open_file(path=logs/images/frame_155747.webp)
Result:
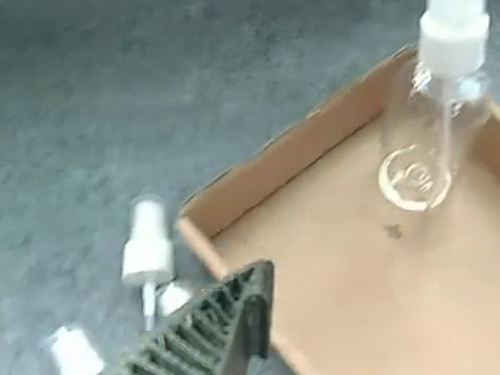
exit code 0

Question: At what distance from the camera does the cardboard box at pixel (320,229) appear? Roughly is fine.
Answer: 30 centimetres

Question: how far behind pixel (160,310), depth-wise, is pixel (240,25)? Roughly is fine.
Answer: 8 centimetres

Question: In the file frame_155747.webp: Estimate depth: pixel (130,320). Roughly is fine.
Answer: 29 centimetres

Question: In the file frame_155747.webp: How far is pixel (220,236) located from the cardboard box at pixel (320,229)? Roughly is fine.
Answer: 5 centimetres

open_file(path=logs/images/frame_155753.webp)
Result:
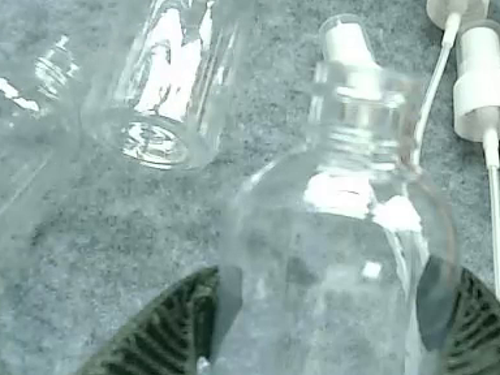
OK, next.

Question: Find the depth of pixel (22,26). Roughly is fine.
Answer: 24 centimetres

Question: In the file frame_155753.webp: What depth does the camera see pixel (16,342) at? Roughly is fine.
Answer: 19 centimetres

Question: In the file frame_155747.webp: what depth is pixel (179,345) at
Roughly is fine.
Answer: 10 centimetres

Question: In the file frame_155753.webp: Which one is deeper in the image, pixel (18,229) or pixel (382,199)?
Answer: pixel (18,229)

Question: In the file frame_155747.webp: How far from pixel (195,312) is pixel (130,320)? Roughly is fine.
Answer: 19 centimetres

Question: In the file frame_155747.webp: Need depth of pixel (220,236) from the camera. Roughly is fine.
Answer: 30 centimetres

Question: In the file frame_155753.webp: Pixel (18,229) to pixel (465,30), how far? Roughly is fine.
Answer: 17 centimetres

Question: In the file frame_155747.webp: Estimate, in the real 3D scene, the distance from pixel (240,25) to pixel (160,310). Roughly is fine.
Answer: 18 centimetres

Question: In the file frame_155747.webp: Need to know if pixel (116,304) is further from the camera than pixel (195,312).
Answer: yes

